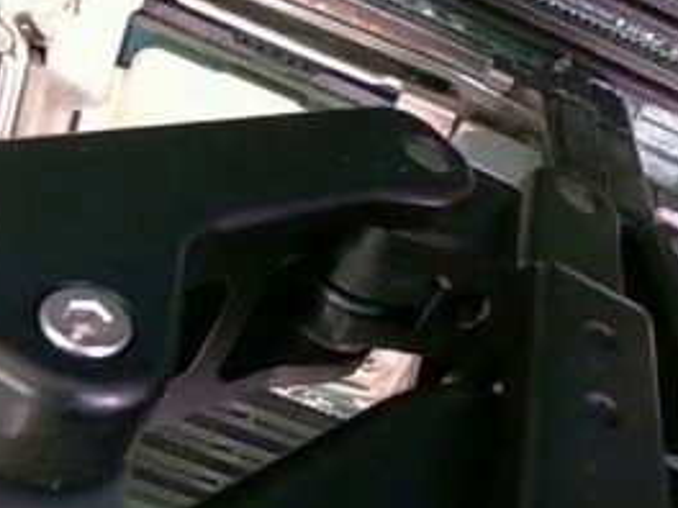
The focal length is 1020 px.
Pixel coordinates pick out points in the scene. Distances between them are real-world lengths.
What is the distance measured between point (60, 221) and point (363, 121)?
40mm

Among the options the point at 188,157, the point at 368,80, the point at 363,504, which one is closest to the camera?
the point at 363,504

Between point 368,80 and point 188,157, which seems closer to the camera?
point 188,157

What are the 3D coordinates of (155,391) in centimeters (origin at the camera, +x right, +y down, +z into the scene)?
(-1.3, 0.9, 7.4)

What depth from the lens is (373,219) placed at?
10.5 cm

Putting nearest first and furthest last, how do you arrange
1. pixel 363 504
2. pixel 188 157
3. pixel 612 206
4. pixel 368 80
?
1. pixel 363 504
2. pixel 188 157
3. pixel 612 206
4. pixel 368 80

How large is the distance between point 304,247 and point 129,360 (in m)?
0.03

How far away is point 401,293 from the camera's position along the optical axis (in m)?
0.11

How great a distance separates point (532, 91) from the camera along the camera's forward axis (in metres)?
0.15

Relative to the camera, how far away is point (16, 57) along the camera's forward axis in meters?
0.16

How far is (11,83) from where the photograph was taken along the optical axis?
165 mm

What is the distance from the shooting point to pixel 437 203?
10.7 centimetres

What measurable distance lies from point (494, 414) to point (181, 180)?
34 mm

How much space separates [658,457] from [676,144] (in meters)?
0.09

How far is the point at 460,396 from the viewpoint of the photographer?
3.42 inches

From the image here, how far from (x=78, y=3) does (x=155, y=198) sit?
76 millimetres

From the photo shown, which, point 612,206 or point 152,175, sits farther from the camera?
point 612,206

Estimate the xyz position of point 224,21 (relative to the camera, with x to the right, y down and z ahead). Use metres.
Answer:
(-0.017, -0.035, 0.153)

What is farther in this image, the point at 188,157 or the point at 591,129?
the point at 591,129

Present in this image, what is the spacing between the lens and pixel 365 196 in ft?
0.34

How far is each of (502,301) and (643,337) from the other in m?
0.01

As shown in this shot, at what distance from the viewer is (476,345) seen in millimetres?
100

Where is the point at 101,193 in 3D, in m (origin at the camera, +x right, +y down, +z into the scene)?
(-0.019, -0.005, 0.088)
